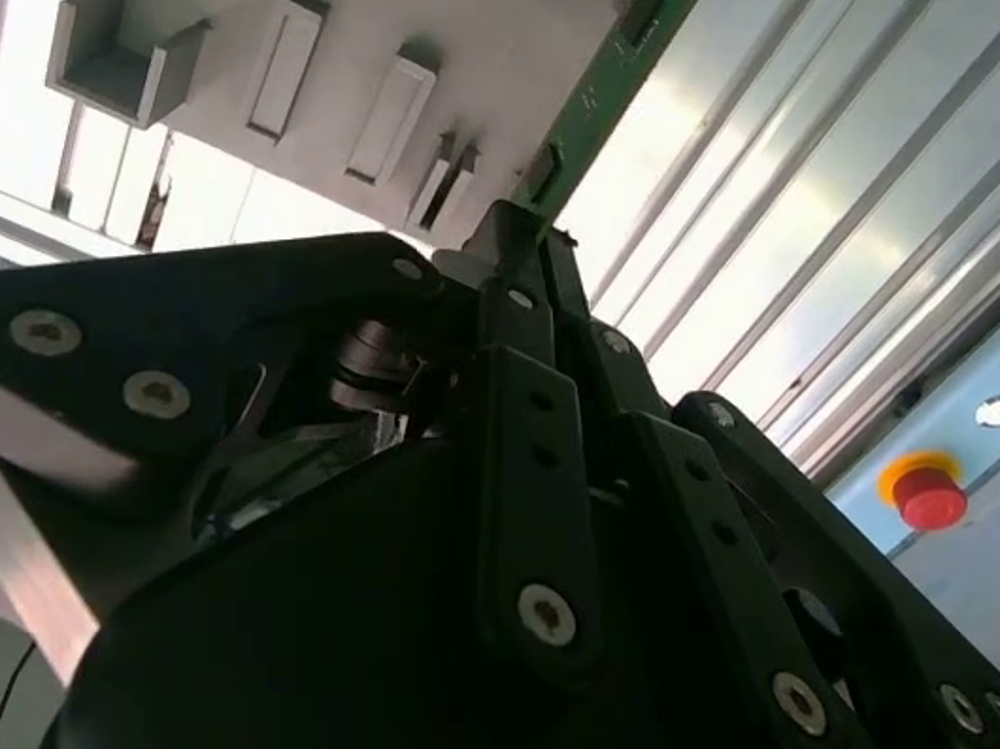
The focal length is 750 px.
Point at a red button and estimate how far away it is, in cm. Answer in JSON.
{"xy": [927, 497], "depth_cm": 34.1}
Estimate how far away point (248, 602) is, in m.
0.062
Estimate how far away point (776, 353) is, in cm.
36.7
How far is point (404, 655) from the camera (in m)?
0.064
